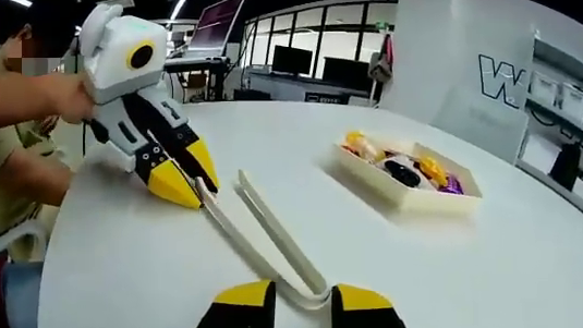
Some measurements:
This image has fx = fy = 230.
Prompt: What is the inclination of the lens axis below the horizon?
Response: 23 degrees

